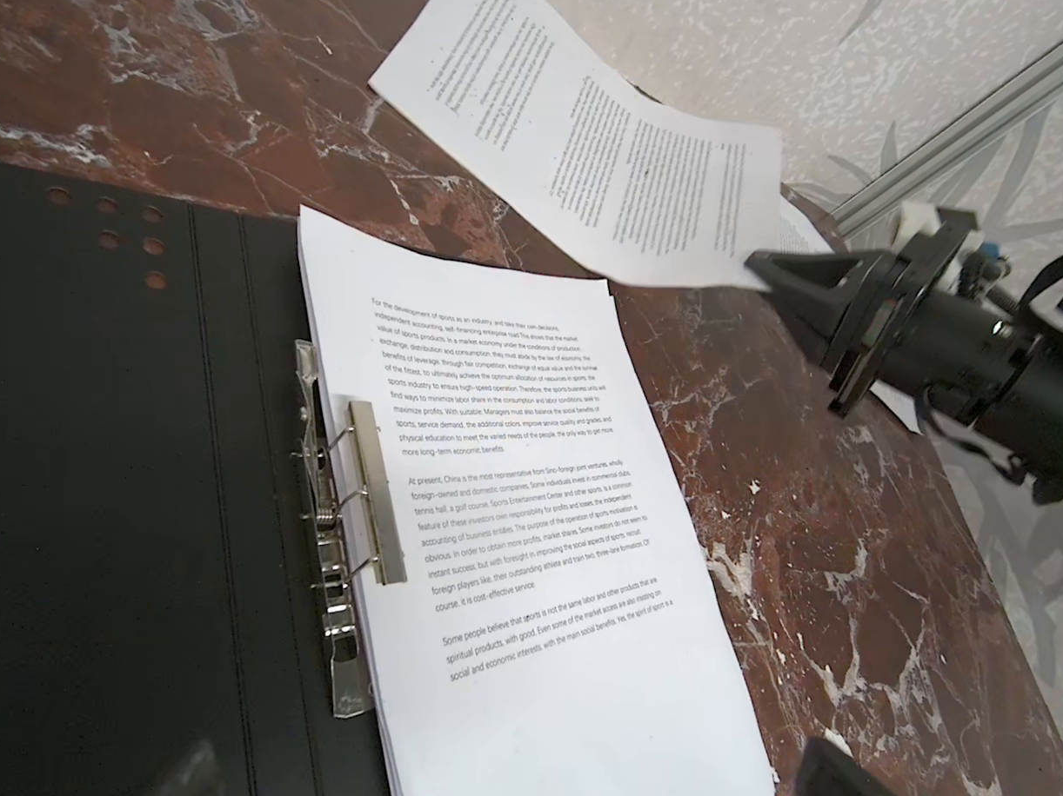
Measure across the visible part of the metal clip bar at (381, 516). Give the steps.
Physical size ≈ 6.8 cm
Edges: (361, 401), (393, 582)
Apparent size = √((393 − 361)² + (582 − 401)²) = 184 px
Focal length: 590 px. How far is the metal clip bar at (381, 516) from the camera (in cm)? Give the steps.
Distance = focal length × physical size / apparent size = 590 × 6.8 / 184 = 21.8 cm
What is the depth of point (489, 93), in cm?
41.9
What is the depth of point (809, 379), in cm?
55.1
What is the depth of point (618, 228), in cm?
45.2
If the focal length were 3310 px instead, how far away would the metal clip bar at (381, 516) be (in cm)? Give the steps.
Distance = focal length × physical size / apparent size = 3310 × 6.8 / 184 = 122.3 cm
